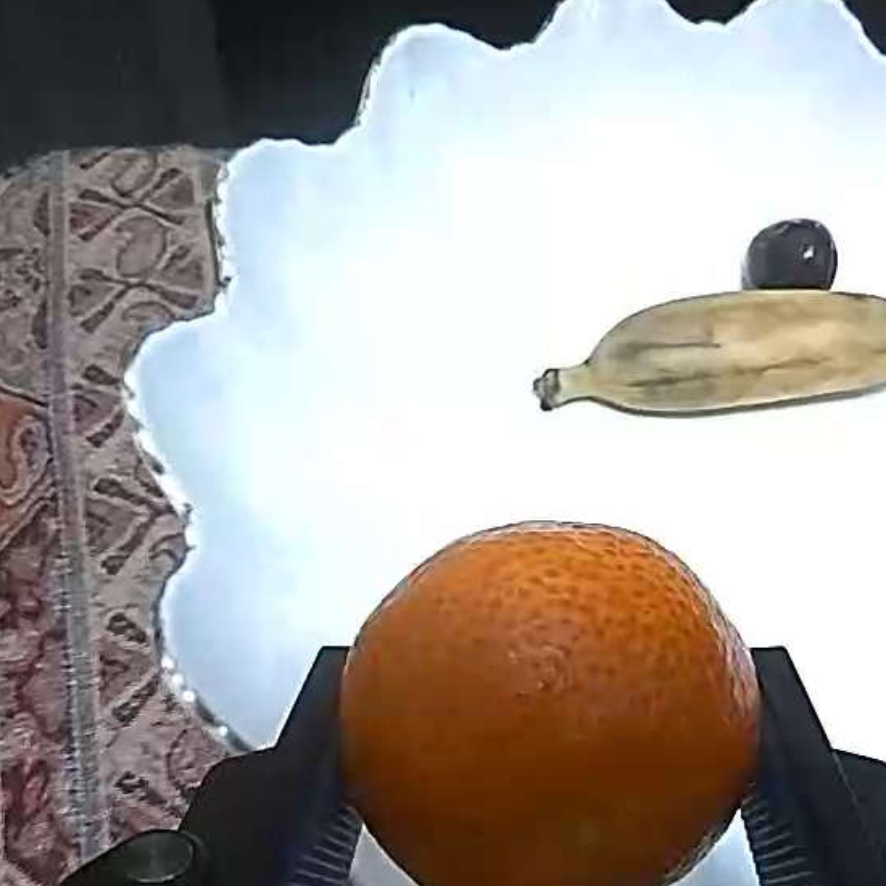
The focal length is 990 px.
If the photo were cut along a vertical line running between the orange at x=548, y=709 and the small banana at x=709, y=353, which piece would hold the small banana at x=709, y=353, the left or right one?
right

Suppose a radar at the camera lens pinged once. Would the echo off the orange at x=548, y=709 arrive before the echo off the small banana at x=709, y=353?
yes

Suppose the small banana at x=709, y=353 gets packed so it sits right over the orange at x=548, y=709. In the photo, does the small banana at x=709, y=353 move right or left?
left

